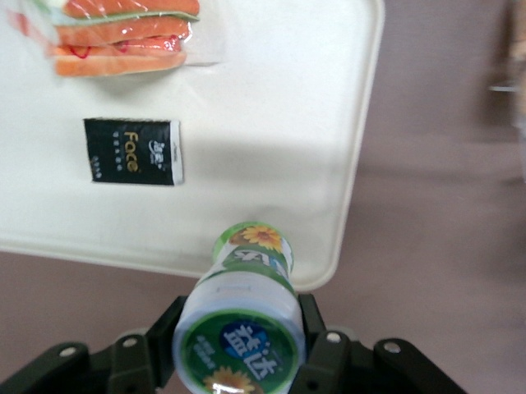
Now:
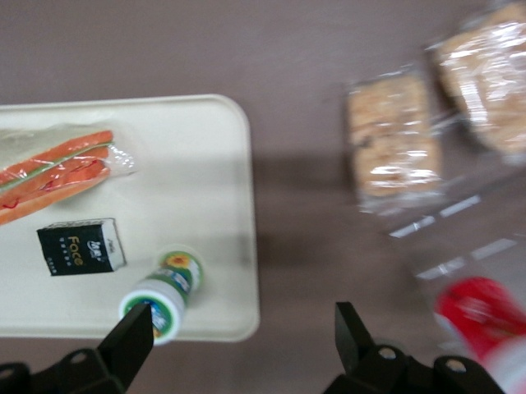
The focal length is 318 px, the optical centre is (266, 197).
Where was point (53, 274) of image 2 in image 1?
[95, 179]
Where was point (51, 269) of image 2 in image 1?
[94, 172]
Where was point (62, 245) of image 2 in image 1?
[115, 142]
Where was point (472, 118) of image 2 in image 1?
out of view
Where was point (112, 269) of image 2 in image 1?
[172, 182]
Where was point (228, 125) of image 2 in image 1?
[353, 17]
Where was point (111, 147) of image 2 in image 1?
[194, 24]
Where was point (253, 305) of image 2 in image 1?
[330, 250]
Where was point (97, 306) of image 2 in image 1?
[137, 230]
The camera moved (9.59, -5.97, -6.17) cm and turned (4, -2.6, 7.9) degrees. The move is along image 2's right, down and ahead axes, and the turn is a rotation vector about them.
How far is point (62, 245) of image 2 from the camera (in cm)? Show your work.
Match in image 1: (115, 142)
Lens distortion: small
Corrected for the turn = (115, 142) rotated by (-4, 2.6, -7.9) degrees = (129, 185)
Shift in x = 129 − 62 = 67 px
Pixels from centre = 129 − 266 = -137 px
Depth = (focal length × move right − pixels from centre × move ahead) / shift = (318 × 9.59 − (-137) × (-6.17)) / 67 = (3049.62 − 845.29) / 67 = 2204.33 / 67 = 32.9 cm
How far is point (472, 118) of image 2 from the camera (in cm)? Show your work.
Match in image 1: out of view, so can't triangulate
Depth by eye ≈ 25.5 cm
